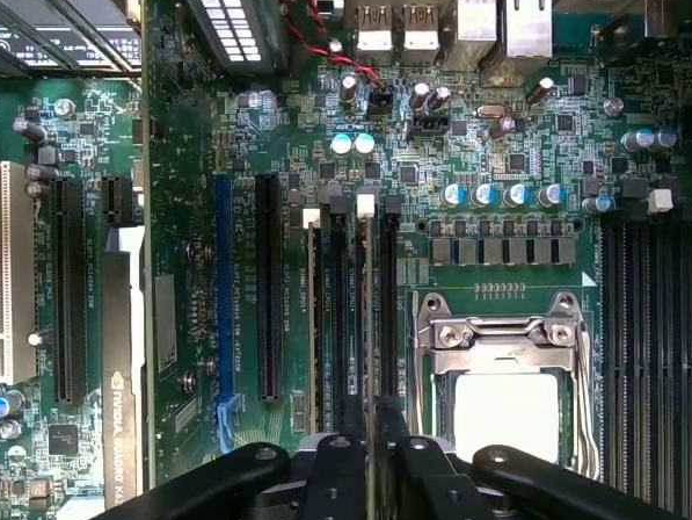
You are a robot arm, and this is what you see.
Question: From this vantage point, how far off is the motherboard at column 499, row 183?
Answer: 19.2 centimeters.

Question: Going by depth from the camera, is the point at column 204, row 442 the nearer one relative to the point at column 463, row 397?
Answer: Yep.

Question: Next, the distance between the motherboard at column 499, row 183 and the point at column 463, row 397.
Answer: 8.9 centimeters.

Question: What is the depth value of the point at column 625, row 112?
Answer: 19.6 centimeters.

